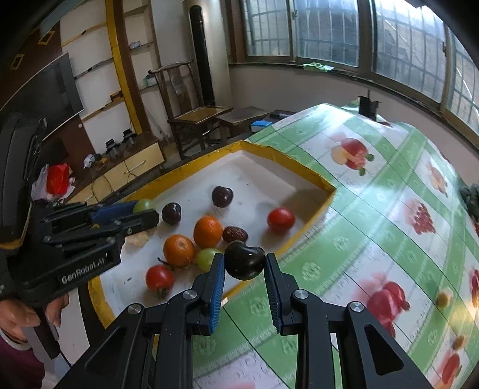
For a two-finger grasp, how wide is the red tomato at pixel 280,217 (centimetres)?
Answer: Best guess: 3.0 cm.
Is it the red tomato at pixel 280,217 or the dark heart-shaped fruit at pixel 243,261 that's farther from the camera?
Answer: The red tomato, I'd say.
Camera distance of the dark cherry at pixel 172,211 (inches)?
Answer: Around 9.1 in.
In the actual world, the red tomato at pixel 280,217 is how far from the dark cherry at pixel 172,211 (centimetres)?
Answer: About 13.7 cm, straight-line.
